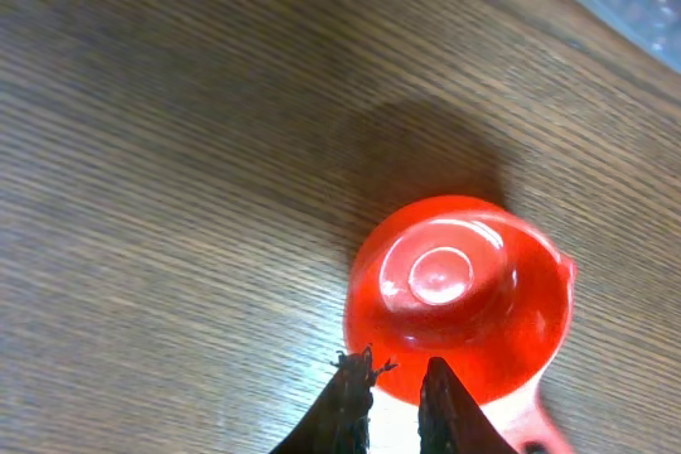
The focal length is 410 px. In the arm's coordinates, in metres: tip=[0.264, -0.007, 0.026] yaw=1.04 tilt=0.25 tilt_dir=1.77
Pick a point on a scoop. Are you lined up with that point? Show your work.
Scoop: pixel (463, 276)
Spot straight below the gripper: (383, 324)
Error right in the image ≈ 0.024 m
Error up in the image ≈ 0.012 m
Image right, in the arm's axes = (cos(yaw), sin(yaw)) = (cos(1.04), sin(1.04)) = (0.506, 0.862)
Image up, in the arm's axes = (-sin(yaw), cos(yaw)) = (-0.862, 0.506)
Move = error right * image right + error up * image up = 0.024 * (0.506, 0.862) + 0.012 * (-0.862, 0.506) = (0.002, 0.027) m
Target = tip + move = (0.264, -0.007) + (0.002, 0.027) = (0.266, 0.020) m
Length of the move = sqrt(0.002^2 + 0.027^2) = 0.027 m
Lined up (within 0.02 m)? 0.027 >= 0.02, so no
